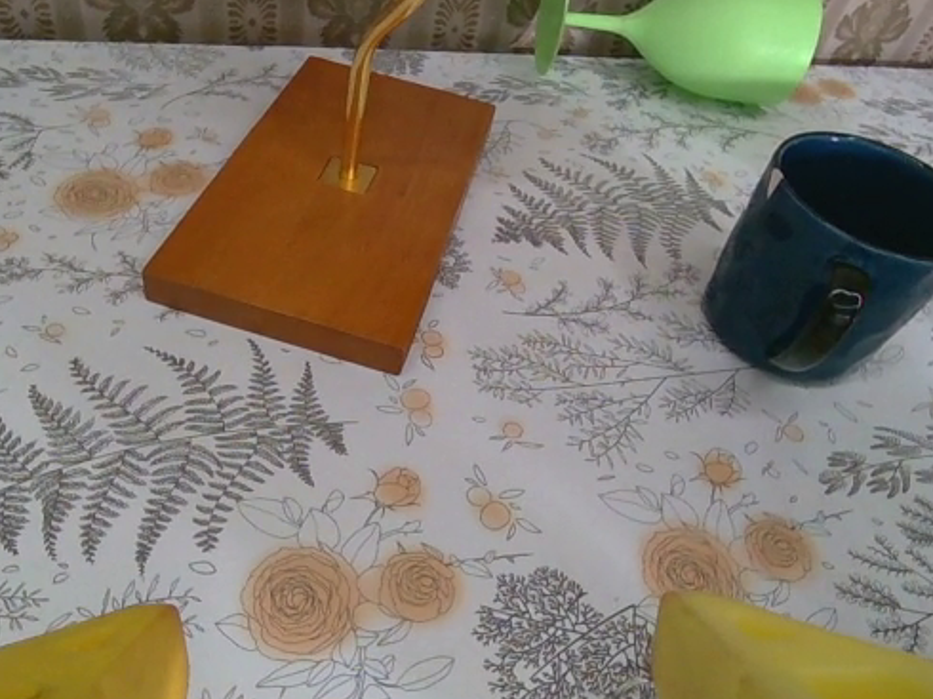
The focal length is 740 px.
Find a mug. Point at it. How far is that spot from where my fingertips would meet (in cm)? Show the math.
Where the fingertips would meet: at (420, 634), depth ≈ 9.4 cm
Mug: at (794, 299), depth ≈ 31.7 cm
Ahead = object depth − fingertip depth = 31.7 − 9.4 = 22.3 cm
Right of the fingertips ≈ 16.5 cm
Down from the fingertips ≈ -6.1 cm
Total distance = √(ahead² + right² + down²) = √(22.3² + 16.5² + (-6.1)²) = 28.4 cm
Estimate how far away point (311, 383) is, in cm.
31.6
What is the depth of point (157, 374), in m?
0.31
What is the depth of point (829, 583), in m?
0.29
